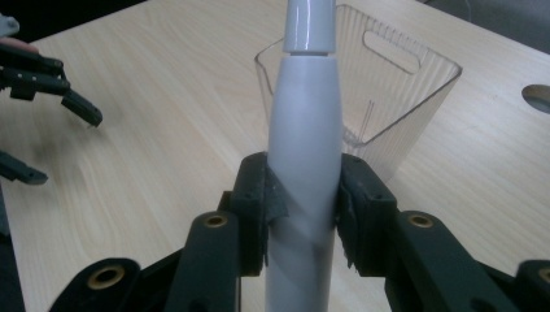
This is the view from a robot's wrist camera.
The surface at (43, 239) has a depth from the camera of 24.7 cm.
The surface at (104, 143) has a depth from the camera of 30.8 cm.
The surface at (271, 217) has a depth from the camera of 8.3 cm.
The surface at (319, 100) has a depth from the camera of 8.2 cm.
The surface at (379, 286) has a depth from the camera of 21.1 cm.
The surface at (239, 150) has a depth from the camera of 29.2 cm.
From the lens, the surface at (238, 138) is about 30.1 cm away.
